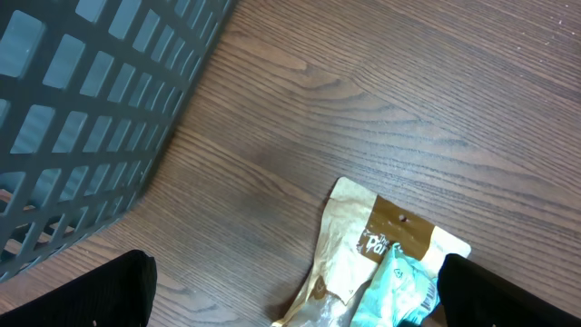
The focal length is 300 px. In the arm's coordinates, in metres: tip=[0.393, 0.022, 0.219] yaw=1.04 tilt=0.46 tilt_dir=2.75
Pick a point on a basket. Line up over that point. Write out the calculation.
Basket: pixel (82, 108)
Going straight down, the gripper lands at: (304, 196)
Gap right in the picture ≈ -0.124 m
Gap up in the picture ≈ 0.064 m
Picture right, in the arm's axes = (cos(yaw), sin(yaw)) = (cos(1.04), sin(1.04)) = (0.506, 0.862)
Picture up, in the arm's axes = (-sin(yaw), cos(yaw)) = (-0.862, 0.506)
Move = gap right × picture right + gap up × picture up = -0.124 × (0.506, 0.862) + 0.064 × (-0.862, 0.506) = (-0.118, -0.075) m
New position = tip + move = (0.393, 0.022) + (-0.118, -0.075) = (0.275, -0.053) m
Length of the move = √((-0.118)² + (-0.075)²) = 0.140 m
Already lined up (within 0.02 m)? 0.140 ≥ 0.02, so no
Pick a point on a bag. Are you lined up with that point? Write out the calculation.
Bag: pixel (349, 245)
Going straight down, the gripper lands at: (304, 196)
Gap right in the picture ≈ 0.049 m
Gap up in the picture ≈ -0.052 m
Picture right, in the arm's axes = (cos(yaw), sin(yaw)) = (cos(1.04), sin(1.04)) = (0.506, 0.862)
Picture up, in the arm's axes = (-sin(yaw), cos(yaw)) = (-0.862, 0.506)
Move = gap right × picture right + gap up × picture up = 0.049 × (0.506, 0.862) + (-0.052) × (-0.862, 0.506) = (0.070, 0.016) m
New position = tip + move = (0.393, 0.022) + (0.070, 0.016) = (0.463, 0.038) m
Length of the move = √(0.070² + 0.016²) = 0.072 m
Lined up (within 0.02 m)? 0.072 ≥ 0.02, so no
